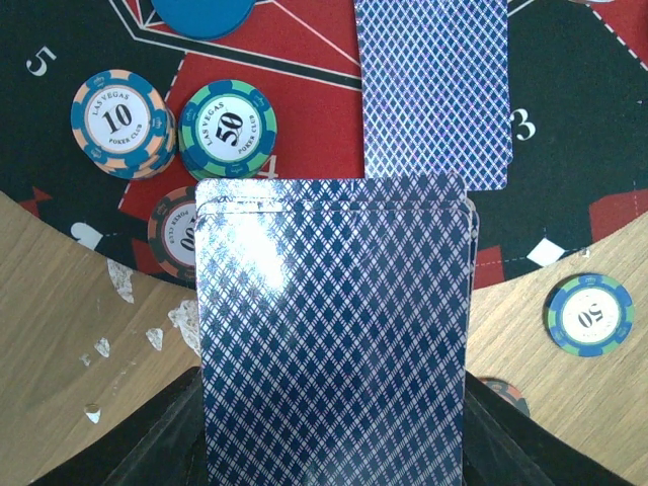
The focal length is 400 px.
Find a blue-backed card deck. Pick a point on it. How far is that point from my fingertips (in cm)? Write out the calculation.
Where the fingertips would meet: at (325, 389), depth: about 9.5 cm
Blue-backed card deck: at (334, 296), depth: about 7.3 cm
Forward = object depth - fingertip depth = 7.3 - 9.5 = -2.2 cm
Right of the fingertips: about 0.1 cm
Down from the fingertips: about -2.5 cm
Distance = sqrt(forward^2 + right^2 + down^2) = sqrt((-2.2)^2 + 0.1^2 + (-2.5)^2) = 3.3 cm
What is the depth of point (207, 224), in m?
0.07
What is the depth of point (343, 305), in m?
0.07
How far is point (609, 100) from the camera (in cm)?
17.4
